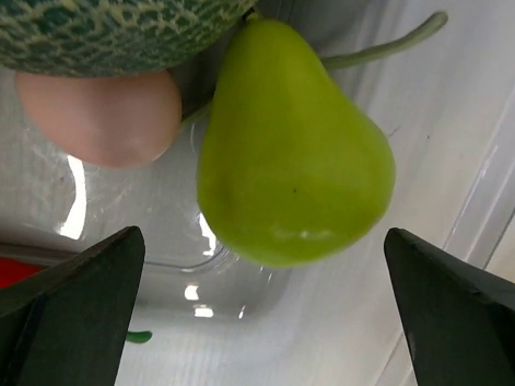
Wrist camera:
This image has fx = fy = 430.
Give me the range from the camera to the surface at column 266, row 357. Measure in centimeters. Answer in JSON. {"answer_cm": 26.0}
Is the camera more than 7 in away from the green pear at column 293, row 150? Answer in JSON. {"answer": false}
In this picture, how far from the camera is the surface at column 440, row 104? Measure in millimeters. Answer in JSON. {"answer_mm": 210}
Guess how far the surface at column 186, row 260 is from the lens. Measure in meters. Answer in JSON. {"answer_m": 0.223}
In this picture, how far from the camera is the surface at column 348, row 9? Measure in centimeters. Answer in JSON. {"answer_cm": 18.5}
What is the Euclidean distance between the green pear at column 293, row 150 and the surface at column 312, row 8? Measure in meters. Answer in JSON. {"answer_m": 0.081}
